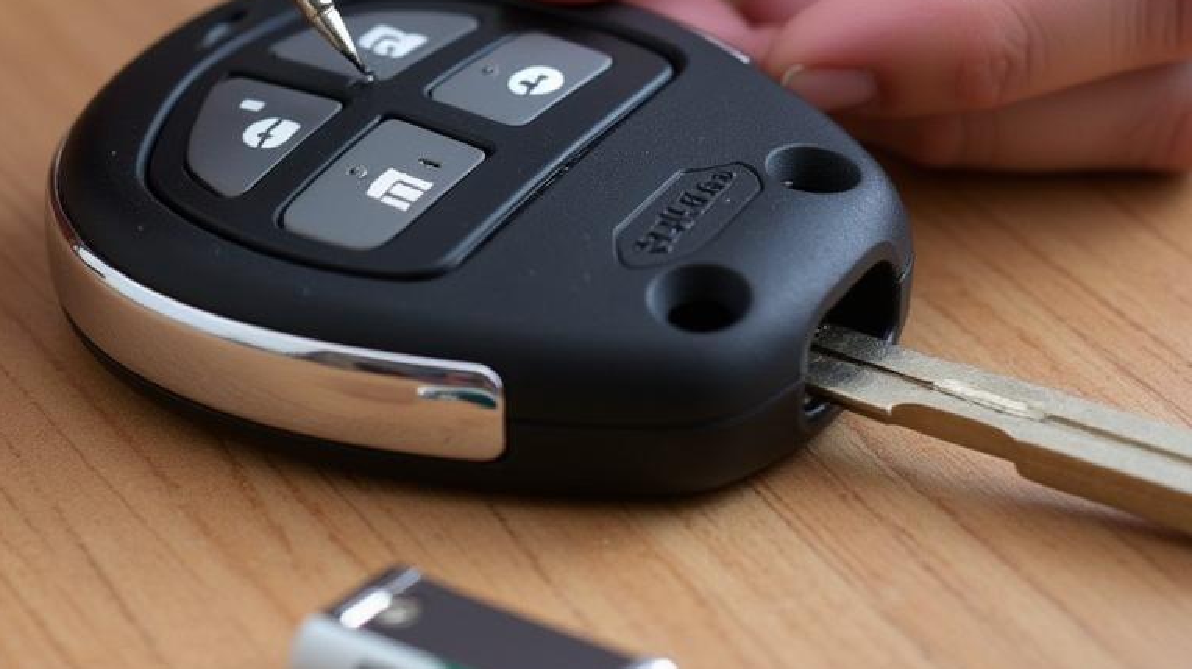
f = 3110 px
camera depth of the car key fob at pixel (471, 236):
8.6 inches.
